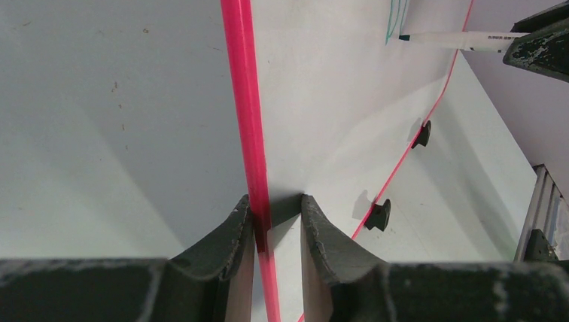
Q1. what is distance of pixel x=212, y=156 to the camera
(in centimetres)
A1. Roughly 24.9 cm.

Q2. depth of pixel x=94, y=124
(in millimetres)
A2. I'd estimate 208 mm.

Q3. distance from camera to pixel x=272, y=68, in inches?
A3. Around 3.8 in.

